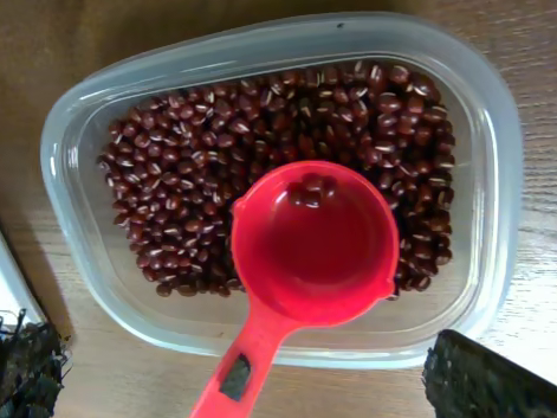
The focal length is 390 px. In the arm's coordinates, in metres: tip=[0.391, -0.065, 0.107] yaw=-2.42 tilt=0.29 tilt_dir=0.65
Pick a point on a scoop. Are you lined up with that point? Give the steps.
Scoop: at (315, 255)
Spot straight below the gripper: (295, 234)
Error right in the picture ≈ 0.008 m
Error up in the picture ≈ -0.007 m
Picture right, in the arm's axes = (cos(yaw), sin(yaw)) = (cos(-2.42), sin(-2.42)) = (-0.751, -0.661)
Picture up, in the arm's axes = (-sin(yaw), cos(yaw)) = (0.661, -0.751)
Move = error right × picture right + error up × picture up = 0.008 × (-0.751, -0.661) + (-0.007) × (0.661, -0.751) = (-0.011, 0.000) m
Goal = tip + move = (0.391, -0.065) + (-0.011, 0.000) = (0.380, -0.065) m
Distance to move = √((-0.011)² + 0.000²) = 0.011 m
Lined up (within 0.02 m)? 0.011 < 0.02, so yes
